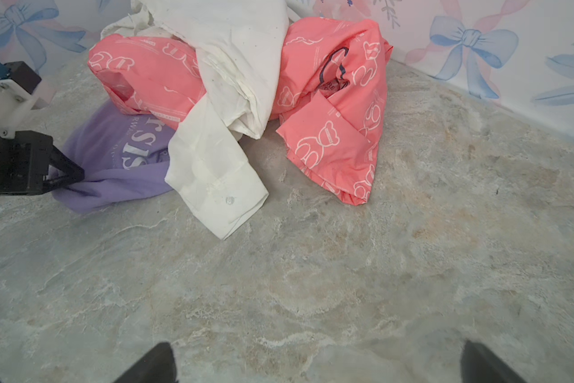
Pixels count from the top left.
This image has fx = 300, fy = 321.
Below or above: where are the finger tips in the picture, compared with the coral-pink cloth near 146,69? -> below
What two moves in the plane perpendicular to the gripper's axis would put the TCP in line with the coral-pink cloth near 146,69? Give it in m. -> left 0.230, up 0.035
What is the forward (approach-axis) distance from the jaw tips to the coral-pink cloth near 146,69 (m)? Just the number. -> 0.374
